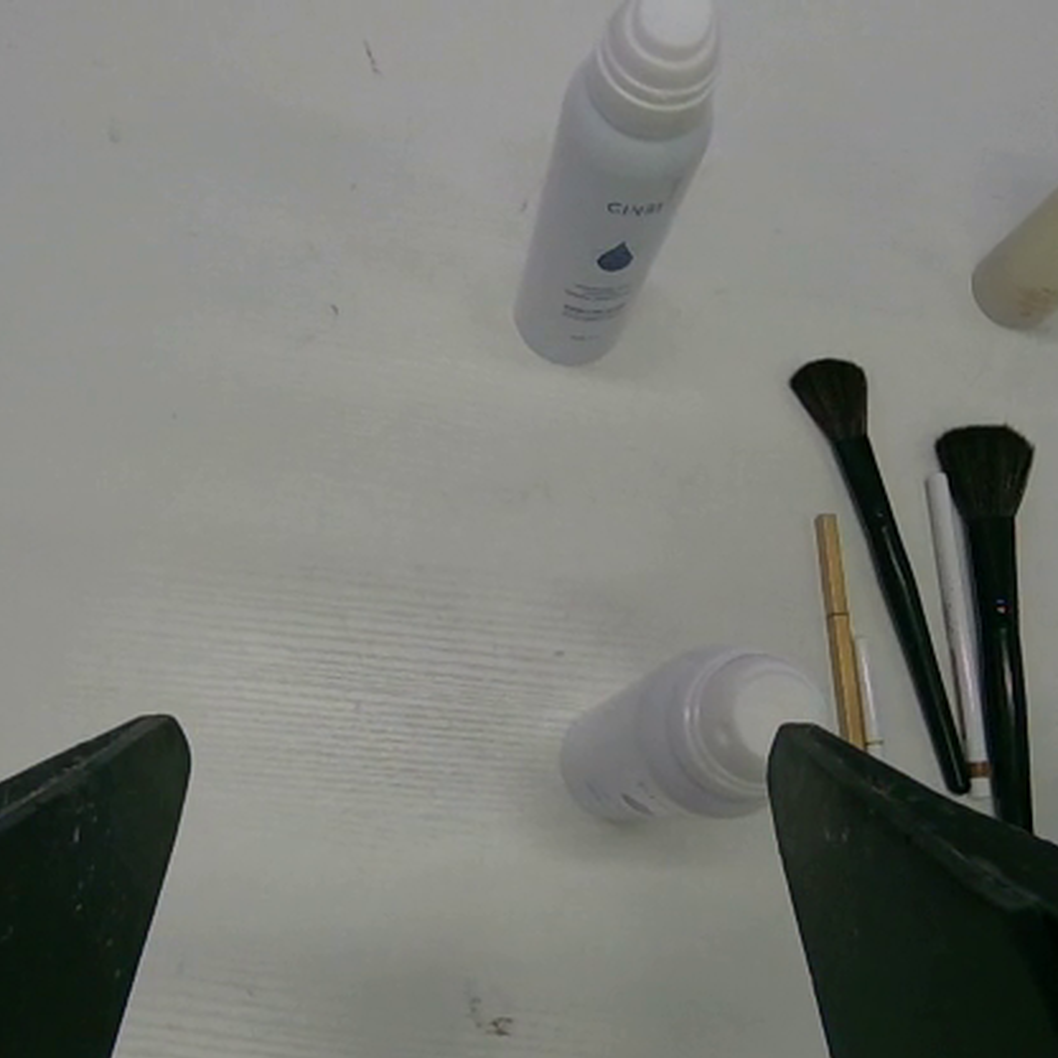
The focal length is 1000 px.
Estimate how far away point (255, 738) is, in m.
0.341
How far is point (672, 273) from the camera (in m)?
0.400
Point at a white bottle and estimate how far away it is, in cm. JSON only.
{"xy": [634, 125], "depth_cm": 25.8}
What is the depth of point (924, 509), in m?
0.391
